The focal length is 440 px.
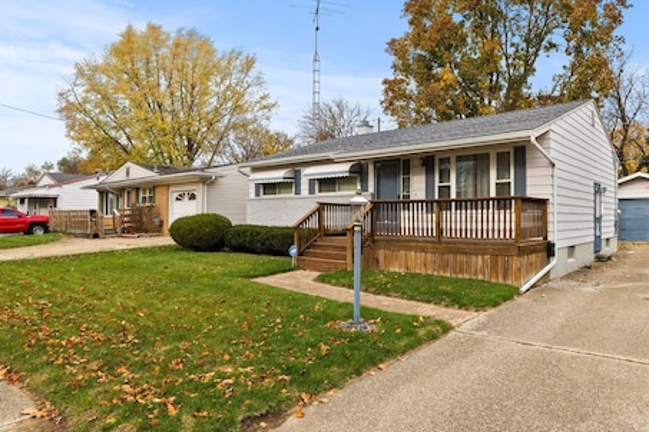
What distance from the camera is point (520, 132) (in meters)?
8.38

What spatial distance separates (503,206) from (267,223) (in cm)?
922

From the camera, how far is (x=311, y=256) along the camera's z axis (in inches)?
440

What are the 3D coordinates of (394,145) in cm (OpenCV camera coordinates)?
(188, -188, 1131)

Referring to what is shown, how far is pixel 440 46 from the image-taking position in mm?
22786

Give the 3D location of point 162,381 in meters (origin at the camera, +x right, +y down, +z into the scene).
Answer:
(-1.41, 1.46, 4.12)

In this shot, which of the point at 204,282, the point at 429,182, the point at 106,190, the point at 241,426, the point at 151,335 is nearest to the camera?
the point at 241,426

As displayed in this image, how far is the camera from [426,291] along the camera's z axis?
7511mm

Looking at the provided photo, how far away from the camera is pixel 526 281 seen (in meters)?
8.03

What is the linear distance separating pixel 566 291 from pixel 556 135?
3.56 metres

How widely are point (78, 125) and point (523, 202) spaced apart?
32.5 metres

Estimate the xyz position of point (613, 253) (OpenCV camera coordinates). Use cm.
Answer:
(982, 129, 1379)

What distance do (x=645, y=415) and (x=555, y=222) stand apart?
6.55m

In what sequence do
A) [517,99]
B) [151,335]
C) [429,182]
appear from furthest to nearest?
[517,99] > [429,182] > [151,335]

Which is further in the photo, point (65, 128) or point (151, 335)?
point (65, 128)

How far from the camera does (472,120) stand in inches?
483

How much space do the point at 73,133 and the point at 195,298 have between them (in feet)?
98.8

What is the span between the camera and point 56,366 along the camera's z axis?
15.4 feet

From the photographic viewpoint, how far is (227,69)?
31.8 m

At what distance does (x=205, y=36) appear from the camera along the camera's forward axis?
3160cm

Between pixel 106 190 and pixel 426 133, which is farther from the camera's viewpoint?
pixel 106 190

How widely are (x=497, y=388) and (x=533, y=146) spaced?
258 inches

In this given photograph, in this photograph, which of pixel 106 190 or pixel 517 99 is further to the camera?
pixel 106 190
